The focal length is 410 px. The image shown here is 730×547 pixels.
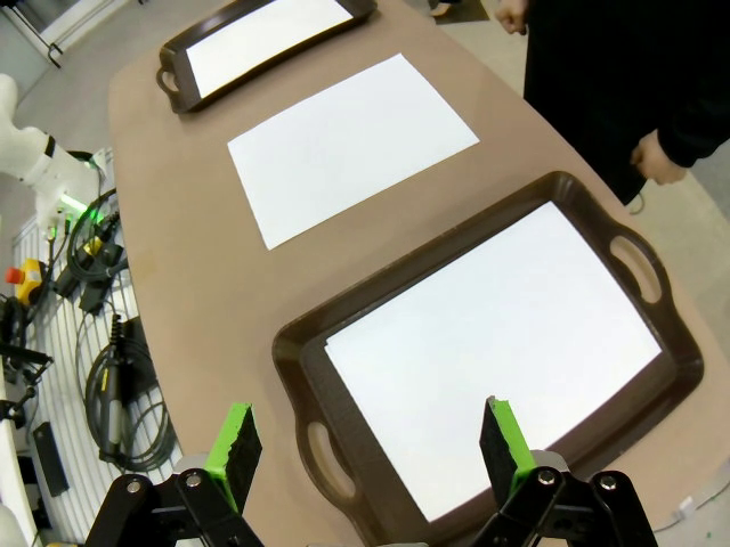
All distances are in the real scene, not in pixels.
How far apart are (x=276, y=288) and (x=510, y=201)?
0.927 ft

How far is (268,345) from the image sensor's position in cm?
45.3

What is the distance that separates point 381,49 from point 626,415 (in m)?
0.61

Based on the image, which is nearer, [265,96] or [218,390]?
[218,390]

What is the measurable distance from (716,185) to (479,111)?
145.2 cm

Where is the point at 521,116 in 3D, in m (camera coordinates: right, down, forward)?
(0.204, -0.223, 0.488)

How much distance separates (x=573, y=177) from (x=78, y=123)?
3.17 meters

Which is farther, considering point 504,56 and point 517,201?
point 504,56

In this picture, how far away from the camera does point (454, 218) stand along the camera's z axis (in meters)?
0.46

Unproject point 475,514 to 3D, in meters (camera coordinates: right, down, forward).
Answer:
(0.103, 0.220, 0.344)

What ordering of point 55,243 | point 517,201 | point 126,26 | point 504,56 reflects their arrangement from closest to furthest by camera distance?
point 517,201
point 55,243
point 504,56
point 126,26

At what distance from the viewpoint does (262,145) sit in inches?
21.85

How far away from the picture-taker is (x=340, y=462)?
388 millimetres

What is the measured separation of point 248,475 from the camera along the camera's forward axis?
4.59 inches

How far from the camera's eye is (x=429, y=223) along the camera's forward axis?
463 mm

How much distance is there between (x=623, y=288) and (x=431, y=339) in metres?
0.22

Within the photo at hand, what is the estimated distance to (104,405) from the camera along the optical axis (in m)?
0.58

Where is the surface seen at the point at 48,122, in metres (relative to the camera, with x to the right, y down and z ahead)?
(-2.624, -1.341, 2.468)

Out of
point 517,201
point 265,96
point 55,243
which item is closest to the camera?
point 517,201

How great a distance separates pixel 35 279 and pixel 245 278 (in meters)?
0.64

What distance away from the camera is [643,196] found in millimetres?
1254

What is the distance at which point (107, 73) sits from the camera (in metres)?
2.46

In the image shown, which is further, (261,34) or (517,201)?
(261,34)
